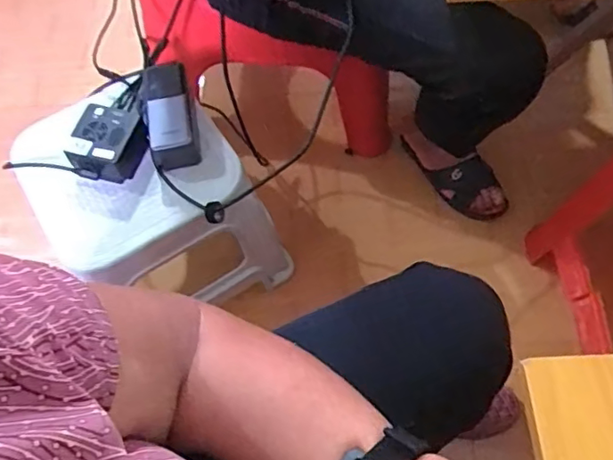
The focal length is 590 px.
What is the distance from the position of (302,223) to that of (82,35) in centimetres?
61.3

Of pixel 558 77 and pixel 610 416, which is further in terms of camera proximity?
pixel 558 77

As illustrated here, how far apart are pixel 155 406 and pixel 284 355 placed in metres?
0.08

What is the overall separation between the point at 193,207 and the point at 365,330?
0.34 meters

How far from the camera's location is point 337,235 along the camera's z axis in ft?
3.37

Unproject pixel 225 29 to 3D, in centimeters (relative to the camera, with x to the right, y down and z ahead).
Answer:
(-11.8, -29.2, 85.6)

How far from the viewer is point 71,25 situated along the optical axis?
120.6cm

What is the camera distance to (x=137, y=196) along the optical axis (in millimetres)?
743

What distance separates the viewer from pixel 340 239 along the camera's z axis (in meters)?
1.02

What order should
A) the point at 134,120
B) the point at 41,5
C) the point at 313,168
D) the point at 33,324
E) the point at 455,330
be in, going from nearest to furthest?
1. the point at 33,324
2. the point at 455,330
3. the point at 134,120
4. the point at 313,168
5. the point at 41,5

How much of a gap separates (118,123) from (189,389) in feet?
1.62

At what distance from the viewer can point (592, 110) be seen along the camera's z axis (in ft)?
3.55

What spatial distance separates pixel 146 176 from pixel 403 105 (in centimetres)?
59.7

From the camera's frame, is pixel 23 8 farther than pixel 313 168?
Yes

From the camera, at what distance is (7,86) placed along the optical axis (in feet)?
4.11

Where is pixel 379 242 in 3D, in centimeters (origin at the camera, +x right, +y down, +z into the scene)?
(12.6, 2.1, 102.2)

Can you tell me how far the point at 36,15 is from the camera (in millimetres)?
1243

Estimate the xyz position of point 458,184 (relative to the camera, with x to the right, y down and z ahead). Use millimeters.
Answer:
(259, -77, 1002)

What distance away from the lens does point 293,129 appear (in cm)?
110.1

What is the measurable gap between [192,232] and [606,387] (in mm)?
504

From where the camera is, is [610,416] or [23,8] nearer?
[610,416]

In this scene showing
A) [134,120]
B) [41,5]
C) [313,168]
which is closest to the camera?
[134,120]

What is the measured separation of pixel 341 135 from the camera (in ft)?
3.52
